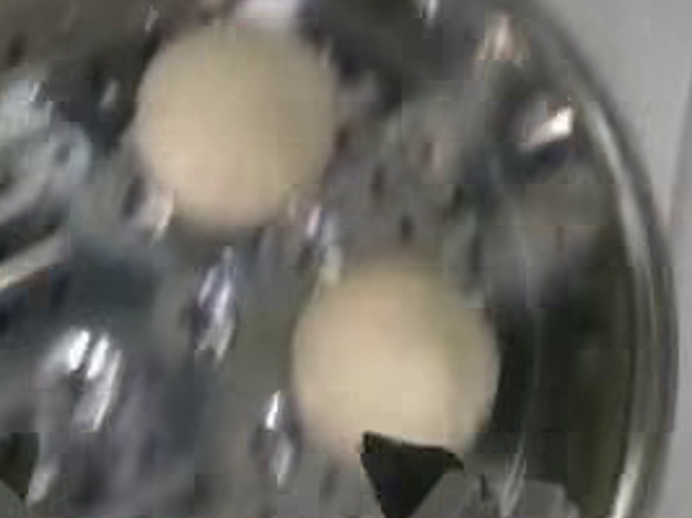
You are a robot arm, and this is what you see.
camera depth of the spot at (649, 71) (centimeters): 59.3
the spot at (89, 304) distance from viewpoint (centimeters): 31.1
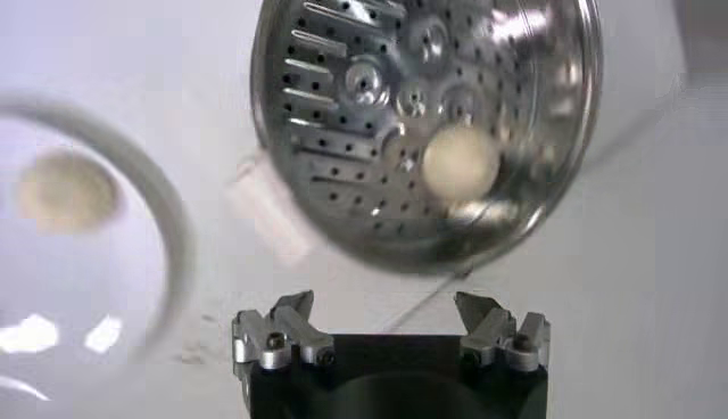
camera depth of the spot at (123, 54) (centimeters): 39.1
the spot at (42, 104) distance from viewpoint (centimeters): 37.5
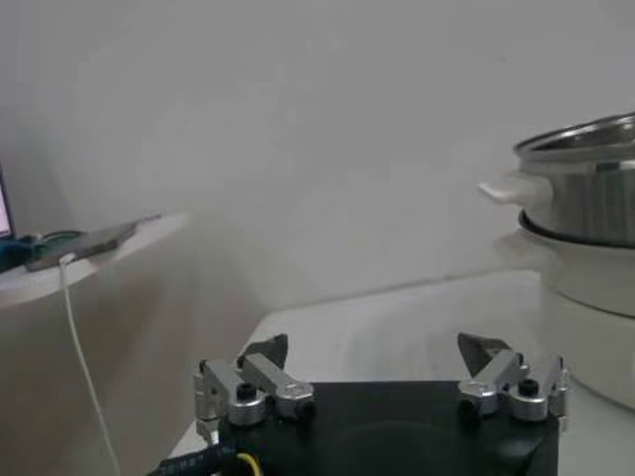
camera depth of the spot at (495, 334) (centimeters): 49.7
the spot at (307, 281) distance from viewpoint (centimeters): 75.5
